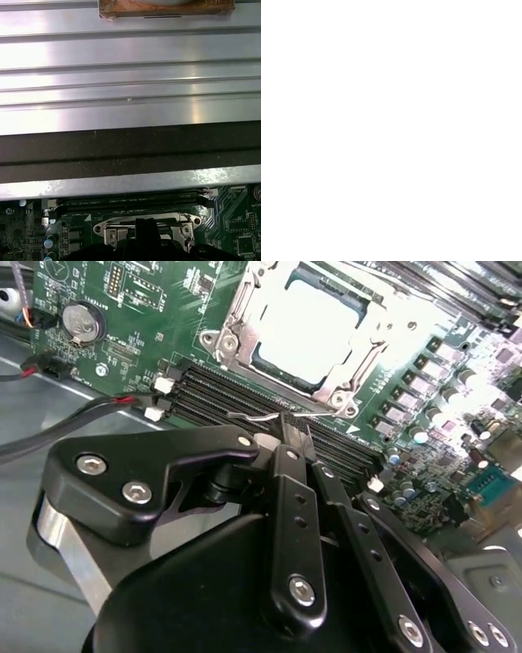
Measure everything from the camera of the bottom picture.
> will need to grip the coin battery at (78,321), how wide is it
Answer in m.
0.023 meters
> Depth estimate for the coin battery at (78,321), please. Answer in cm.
17.6 centimeters
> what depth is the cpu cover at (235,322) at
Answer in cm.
16.9 centimeters
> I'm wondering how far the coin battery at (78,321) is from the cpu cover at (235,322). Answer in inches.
3.4 inches
